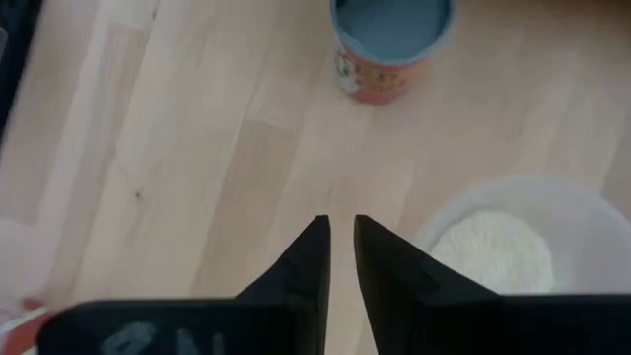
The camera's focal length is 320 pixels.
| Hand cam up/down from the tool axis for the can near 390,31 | up |
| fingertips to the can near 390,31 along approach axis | 84 mm |
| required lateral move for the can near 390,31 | right |
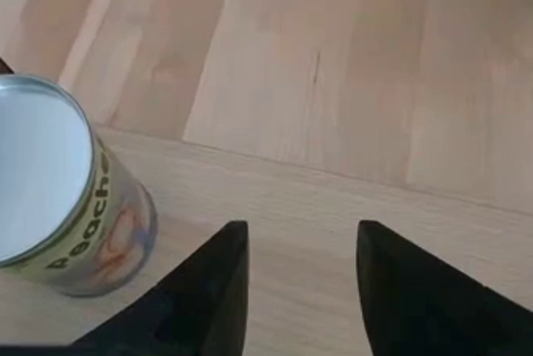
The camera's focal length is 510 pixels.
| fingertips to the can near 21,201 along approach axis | 57 mm |
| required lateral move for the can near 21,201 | left |
